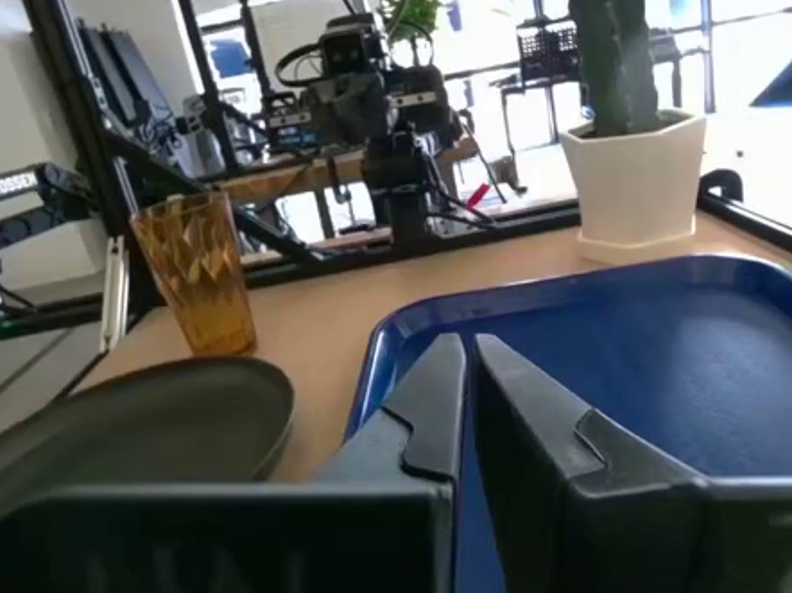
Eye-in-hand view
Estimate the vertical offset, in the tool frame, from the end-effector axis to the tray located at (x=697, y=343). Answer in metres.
down 0.146 m
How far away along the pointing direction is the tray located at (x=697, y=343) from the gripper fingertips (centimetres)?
28.9 cm
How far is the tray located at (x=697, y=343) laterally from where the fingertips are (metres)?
right 0.192 m
